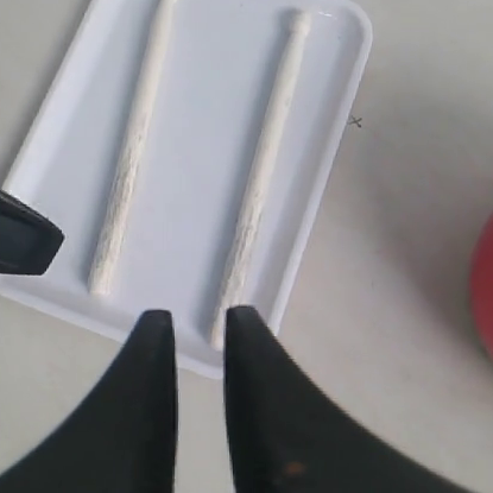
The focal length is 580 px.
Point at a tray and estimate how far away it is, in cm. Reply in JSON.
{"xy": [209, 130], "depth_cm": 39.4}
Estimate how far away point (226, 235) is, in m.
0.369
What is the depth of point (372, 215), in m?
0.363
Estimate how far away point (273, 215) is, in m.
0.369
